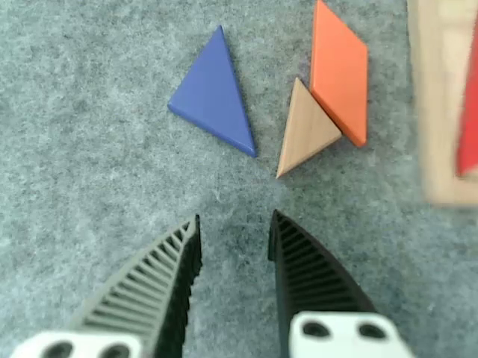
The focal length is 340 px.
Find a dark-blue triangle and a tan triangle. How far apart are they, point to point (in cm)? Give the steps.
Dark-blue triangle: pixel (213, 92), depth ≈ 15.3 cm
Tan triangle: pixel (305, 130), depth ≈ 14.4 cm
Gap in the image plane ≈ 4.4 cm
Depth gap = 15.3 - 14.4 = 0.9 cm
Straight-line distance = √(gap in the image plane² + depth gap²) = √(4.4² + 0.9²) = 4.5 cm
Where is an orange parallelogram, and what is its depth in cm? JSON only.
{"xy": [340, 71], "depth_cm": 15.3}
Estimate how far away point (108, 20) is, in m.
0.166
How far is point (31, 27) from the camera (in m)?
0.164
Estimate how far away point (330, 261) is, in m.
0.098
